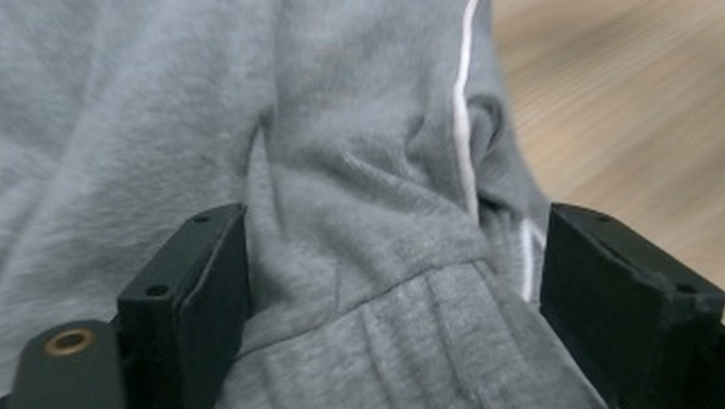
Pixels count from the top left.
I want to know how far the spot at pixel (658, 100) is from the camera. Measure in centimeters. The depth is 22 centimeters.
I'd like to know the distance between the spot at pixel (477, 242) and the spot at pixel (719, 19). Measure in centimeters. That's roughly 27 centimeters.
Give me the depth of the spot at pixel (211, 102). Measure in centimeters. The depth is 11 centimeters.
From the camera's point of view, how much farther is the spot at pixel (719, 19) than the spot at pixel (342, 378)? Measure in centimeters. 19 centimeters.
Could you work out the distance between the spot at pixel (658, 100) and the spot at pixel (172, 163)? Measure in centimeters. Straight line: 21 centimeters.
does the camera sit more than 17 centimeters from the spot at pixel (477, 242)
True or false? false
Looking at this photo, what's the depth of the spot at pixel (421, 283)? Measure in centimeters. I'd estimate 9 centimeters.
camera to the spot at pixel (172, 163) distance pls
Measure in centimeters. It's roughly 10 centimeters from the lens.
